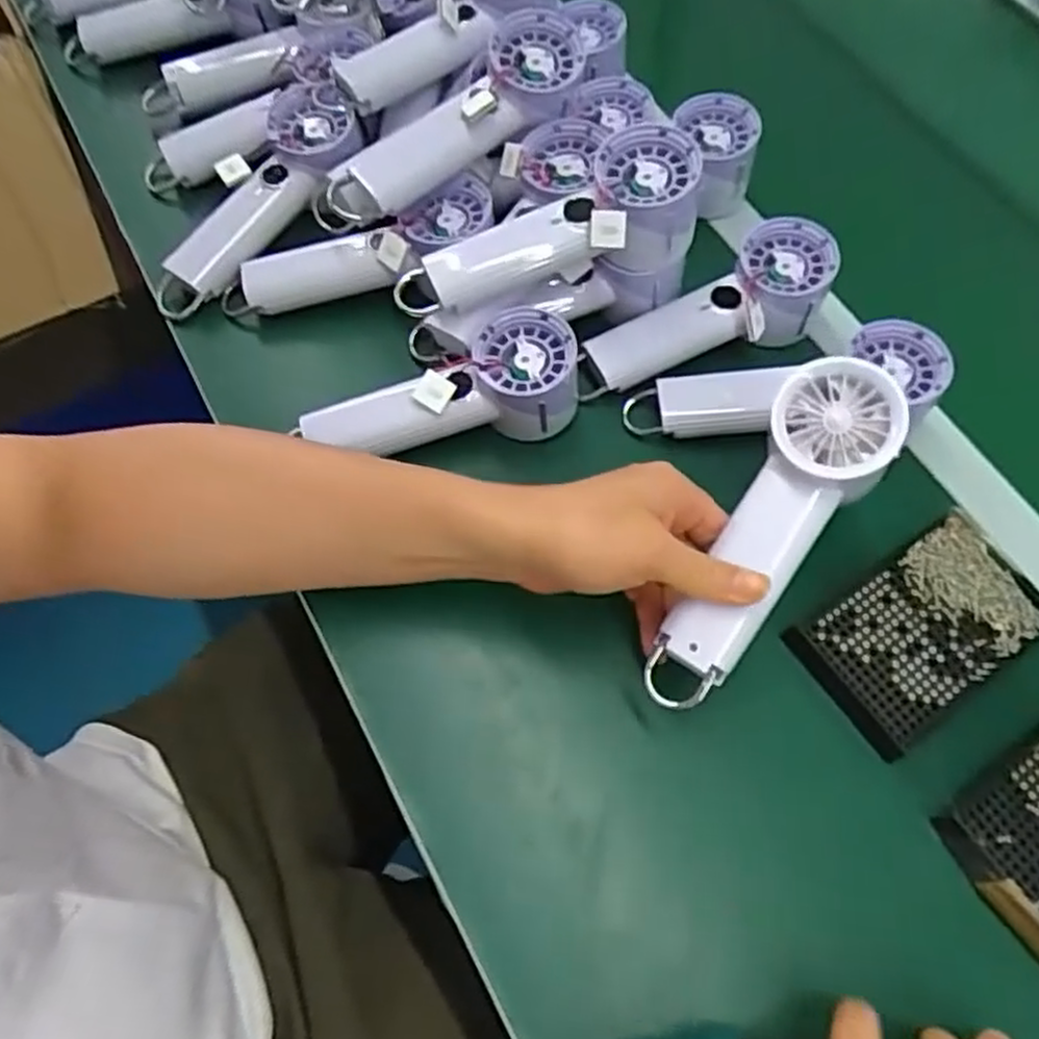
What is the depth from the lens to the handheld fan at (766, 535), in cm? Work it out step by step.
Edges: (859, 358), (682, 710)
Real span parallel to the image plane ≈ 20.1 cm
Span in pixels = sqrt((859 - 682)^2 + (710 - 358)^2) = 394 px
Focal length ≈ 780 px
Depth = focal length * real span / span in pixels = 780 * 20.1 / 394 = 39.8 cm
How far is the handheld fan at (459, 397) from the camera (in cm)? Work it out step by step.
Edges: (292, 432), (578, 404)
Real span parallel to the image plane ≈ 18.4 cm
Span in pixels = sqrt((578 - 292)^2 + (432 - 404)^2) = 287 px
Depth = focal length * real span / span in pixels = 780 * 18.4 / 287 = 50.0 cm
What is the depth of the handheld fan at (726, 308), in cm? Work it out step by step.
Edges: (583, 401), (828, 230)
Real span parallel to the image plane ≈ 20.4 cm
Span in pixels = sqrt((828 - 583)^2 + (401 - 230)^2) = 299 px
Depth = focal length * real span / span in pixels = 780 * 20.4 / 299 = 53.2 cm
